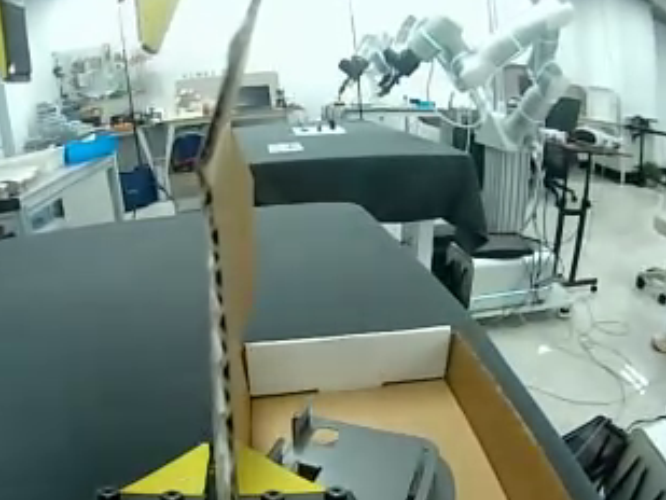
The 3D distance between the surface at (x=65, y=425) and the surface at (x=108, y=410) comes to 3 centimetres.
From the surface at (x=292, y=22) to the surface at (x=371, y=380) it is 453 centimetres.
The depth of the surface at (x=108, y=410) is 27 centimetres.
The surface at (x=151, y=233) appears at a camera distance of 65 centimetres.
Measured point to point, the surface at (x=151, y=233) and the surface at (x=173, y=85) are 411 centimetres apart.
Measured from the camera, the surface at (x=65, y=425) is 25 centimetres away.
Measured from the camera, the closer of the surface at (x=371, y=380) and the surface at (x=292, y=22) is the surface at (x=371, y=380).
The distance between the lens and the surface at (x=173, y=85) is 418 centimetres.
